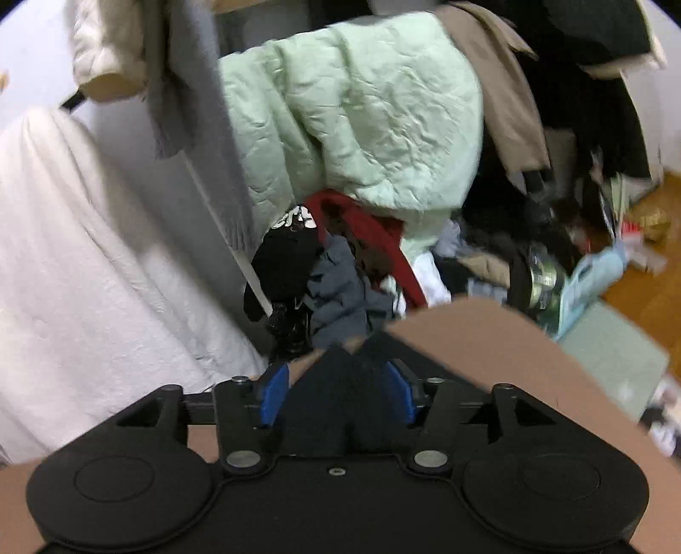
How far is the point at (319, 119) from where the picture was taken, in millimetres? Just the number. 483
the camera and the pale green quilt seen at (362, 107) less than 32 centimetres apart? No.
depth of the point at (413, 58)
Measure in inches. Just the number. 16.7
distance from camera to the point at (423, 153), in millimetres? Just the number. 521
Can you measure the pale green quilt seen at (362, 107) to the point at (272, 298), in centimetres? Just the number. 41.4
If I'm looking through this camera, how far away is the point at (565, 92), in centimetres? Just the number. 52.3
